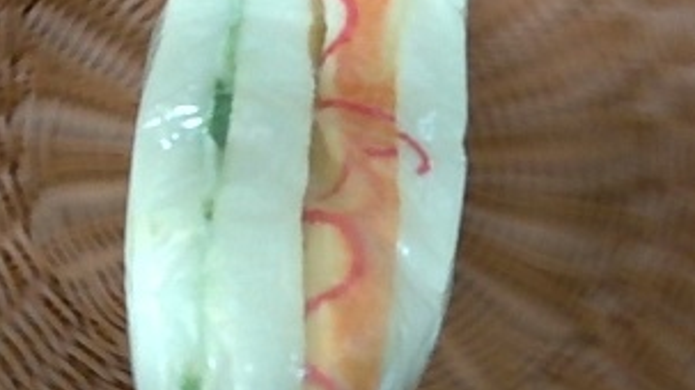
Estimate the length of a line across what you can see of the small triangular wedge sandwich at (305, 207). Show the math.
True span ≈ 4.9 cm
Edges: (127, 207), (462, 207)
Span in the image = 462 − 127 = 335 px
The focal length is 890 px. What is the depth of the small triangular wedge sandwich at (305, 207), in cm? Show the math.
Distance = focal length × true span / span in the image = 890 × 4.9 / 335 = 13.0 cm
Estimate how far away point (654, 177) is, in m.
0.28
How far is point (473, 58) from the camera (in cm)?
28.8
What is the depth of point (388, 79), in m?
0.14
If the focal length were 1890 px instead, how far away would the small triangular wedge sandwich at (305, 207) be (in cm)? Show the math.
Distance = focal length × true span / span in the image = 1890 × 4.9 / 335 = 27.6 cm
